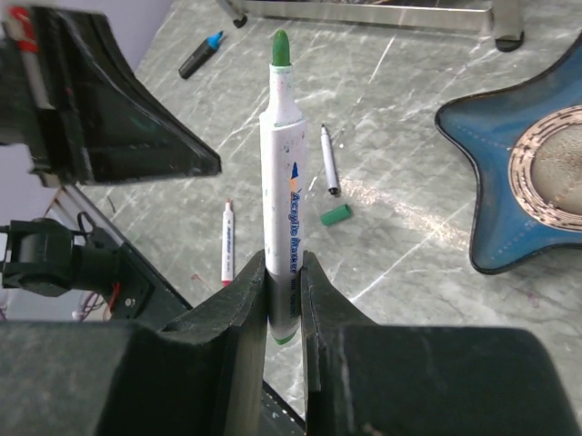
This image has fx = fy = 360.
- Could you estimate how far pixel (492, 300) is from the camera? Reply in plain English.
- The camera is separated from pixel (492, 300) by 28.0 cm.
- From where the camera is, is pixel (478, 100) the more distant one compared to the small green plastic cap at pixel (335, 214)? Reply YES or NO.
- NO
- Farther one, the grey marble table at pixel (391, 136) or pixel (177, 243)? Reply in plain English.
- Looking at the grey marble table at pixel (391, 136) and pixel (177, 243), the one further back is pixel (177, 243).
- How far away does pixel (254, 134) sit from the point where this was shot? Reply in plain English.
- The distance from the camera to pixel (254, 134) is 47.1 cm.
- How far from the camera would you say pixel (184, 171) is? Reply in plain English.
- The distance between the lens and pixel (184, 171) is 24.4 cm.
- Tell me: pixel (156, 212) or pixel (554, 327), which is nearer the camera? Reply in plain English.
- Of pixel (554, 327) and pixel (156, 212), the one nearer the lens is pixel (554, 327).
